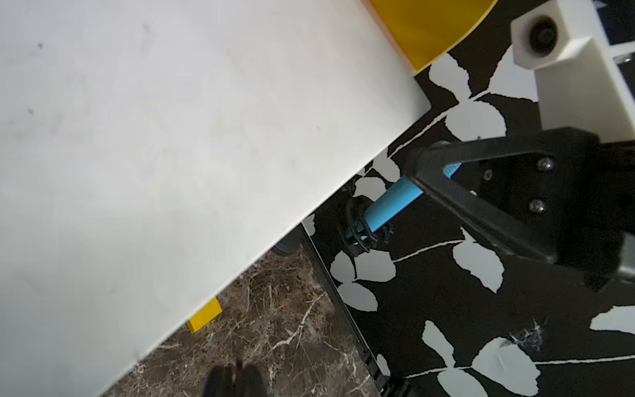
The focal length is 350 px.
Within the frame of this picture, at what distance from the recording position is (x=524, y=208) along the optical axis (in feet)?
0.681

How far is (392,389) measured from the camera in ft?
2.754

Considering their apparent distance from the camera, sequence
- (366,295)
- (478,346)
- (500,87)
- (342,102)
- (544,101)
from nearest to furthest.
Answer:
1. (342,102)
2. (544,101)
3. (500,87)
4. (478,346)
5. (366,295)

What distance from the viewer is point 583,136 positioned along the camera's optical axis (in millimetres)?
205

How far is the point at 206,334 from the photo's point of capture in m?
0.523

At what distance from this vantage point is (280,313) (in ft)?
2.149

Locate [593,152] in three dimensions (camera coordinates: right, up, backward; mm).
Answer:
(127, 22, -205)

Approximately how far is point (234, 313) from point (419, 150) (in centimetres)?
46.6

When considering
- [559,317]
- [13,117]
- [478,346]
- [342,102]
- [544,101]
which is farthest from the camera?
[478,346]

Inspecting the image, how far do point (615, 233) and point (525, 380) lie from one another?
0.670 metres

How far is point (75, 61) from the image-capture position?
0.223 ft

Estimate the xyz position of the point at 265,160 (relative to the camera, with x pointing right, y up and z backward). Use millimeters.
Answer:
(-16, 11, -107)

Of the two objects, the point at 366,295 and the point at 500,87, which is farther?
the point at 366,295

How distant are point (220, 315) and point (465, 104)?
0.530m

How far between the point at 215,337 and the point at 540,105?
476mm

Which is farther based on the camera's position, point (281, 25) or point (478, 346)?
point (478, 346)

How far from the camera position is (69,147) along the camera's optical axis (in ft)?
0.199

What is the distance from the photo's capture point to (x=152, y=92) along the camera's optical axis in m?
0.082

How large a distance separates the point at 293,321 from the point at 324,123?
578mm

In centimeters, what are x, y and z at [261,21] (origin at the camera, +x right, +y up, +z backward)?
(-2.3, 6.7, -13.9)

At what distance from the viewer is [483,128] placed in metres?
0.674

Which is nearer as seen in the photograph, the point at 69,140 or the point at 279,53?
the point at 69,140

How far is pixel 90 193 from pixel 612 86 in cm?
23.9
